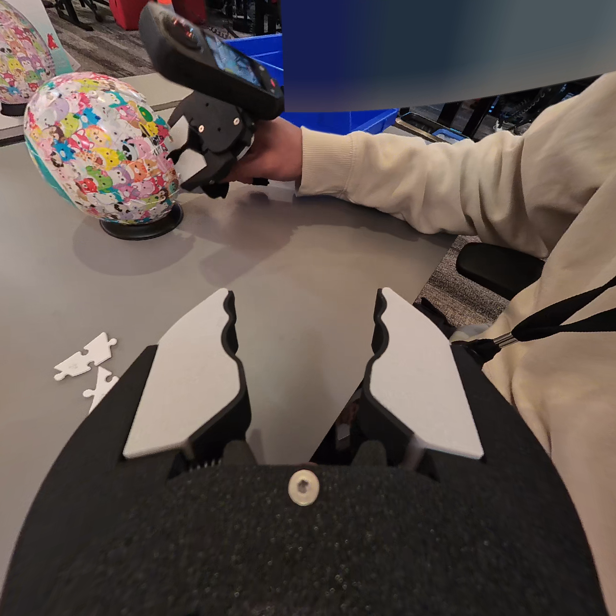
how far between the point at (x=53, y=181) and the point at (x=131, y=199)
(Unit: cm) 6.0
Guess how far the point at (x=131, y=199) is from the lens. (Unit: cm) 24.2
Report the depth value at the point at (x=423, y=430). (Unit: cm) 6.3
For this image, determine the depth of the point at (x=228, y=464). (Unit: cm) 5.6
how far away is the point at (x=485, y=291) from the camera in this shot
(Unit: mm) 1311
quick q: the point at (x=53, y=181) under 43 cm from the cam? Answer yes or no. Yes
